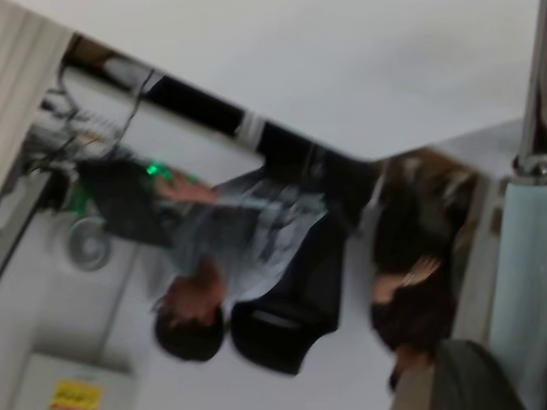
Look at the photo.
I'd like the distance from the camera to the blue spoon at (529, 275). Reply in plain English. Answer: Looks like 0.1 m.
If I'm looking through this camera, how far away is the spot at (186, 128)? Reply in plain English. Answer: Estimated at 1.2 m.
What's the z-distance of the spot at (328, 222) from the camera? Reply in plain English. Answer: Depth: 2.1 m.
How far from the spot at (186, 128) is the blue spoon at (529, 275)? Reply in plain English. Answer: They're about 1.1 m apart.
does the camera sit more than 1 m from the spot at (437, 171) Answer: yes
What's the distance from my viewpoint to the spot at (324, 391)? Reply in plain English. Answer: 3.1 m or so.
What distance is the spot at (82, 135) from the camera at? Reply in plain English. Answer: Looks like 1.4 m.
